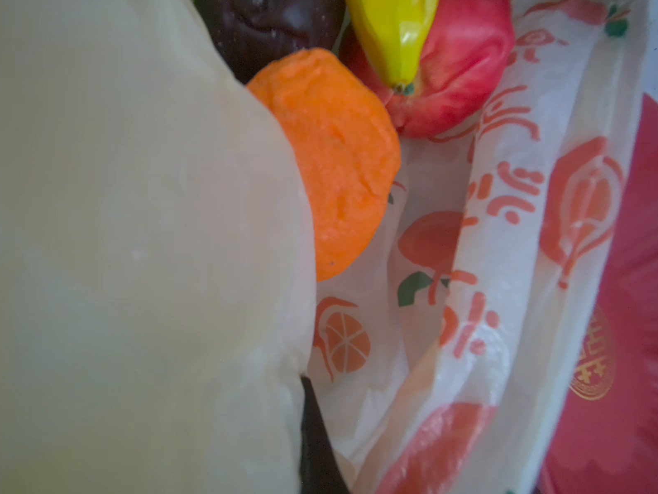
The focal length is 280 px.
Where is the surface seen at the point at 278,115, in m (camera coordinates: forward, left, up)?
(0.080, 0.015, 0.036)

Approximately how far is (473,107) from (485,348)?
0.09 metres

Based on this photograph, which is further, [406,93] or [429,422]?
[406,93]

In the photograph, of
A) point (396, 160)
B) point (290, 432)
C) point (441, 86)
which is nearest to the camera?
point (290, 432)

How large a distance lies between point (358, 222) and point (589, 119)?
9.3cm

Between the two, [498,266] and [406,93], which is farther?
[406,93]

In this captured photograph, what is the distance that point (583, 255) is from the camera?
94mm

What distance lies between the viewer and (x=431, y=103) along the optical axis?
4.69 inches

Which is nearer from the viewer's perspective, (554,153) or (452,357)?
(452,357)

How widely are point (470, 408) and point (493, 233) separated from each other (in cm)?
4.7

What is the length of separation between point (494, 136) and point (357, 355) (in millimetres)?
99

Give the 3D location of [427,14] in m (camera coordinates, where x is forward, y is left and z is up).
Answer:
(0.089, -0.030, 0.068)

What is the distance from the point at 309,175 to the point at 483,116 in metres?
0.08

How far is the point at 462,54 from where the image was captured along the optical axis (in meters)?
0.11

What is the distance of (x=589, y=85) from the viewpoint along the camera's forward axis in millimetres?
116

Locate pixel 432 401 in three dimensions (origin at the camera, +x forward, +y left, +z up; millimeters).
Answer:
(80, -27, -39)

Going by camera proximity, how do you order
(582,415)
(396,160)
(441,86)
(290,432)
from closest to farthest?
(290,432) < (396,160) < (441,86) < (582,415)

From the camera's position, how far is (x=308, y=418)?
0.239ft

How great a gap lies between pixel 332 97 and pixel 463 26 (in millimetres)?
59

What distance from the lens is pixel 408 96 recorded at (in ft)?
0.38

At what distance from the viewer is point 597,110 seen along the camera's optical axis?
0.364ft

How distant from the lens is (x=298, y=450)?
0.07 m

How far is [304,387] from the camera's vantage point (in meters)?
0.08
